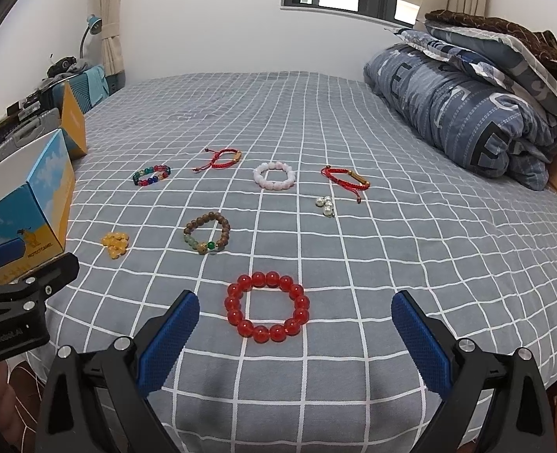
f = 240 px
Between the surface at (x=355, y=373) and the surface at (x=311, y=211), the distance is 20 centimetres.
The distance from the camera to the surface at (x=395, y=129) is 66 centimetres.
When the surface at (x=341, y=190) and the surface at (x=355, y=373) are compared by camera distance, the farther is the surface at (x=341, y=190).
